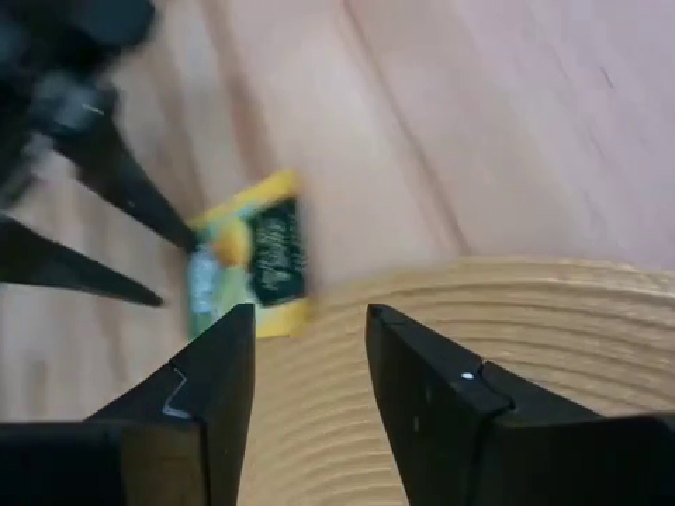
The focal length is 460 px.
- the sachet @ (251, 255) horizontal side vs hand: left
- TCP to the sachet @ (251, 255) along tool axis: 9.6 centimetres
